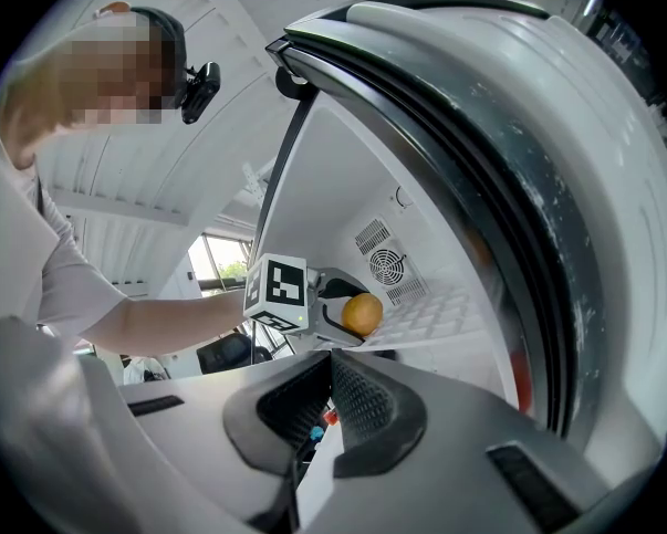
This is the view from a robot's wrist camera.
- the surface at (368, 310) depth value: 240 mm
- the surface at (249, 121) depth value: 1209 mm
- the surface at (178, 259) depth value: 1968 mm
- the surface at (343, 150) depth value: 170 mm
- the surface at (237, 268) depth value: 4899 mm
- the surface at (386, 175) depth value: 261 mm
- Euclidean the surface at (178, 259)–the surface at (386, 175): 2951 mm
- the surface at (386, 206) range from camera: 309 mm
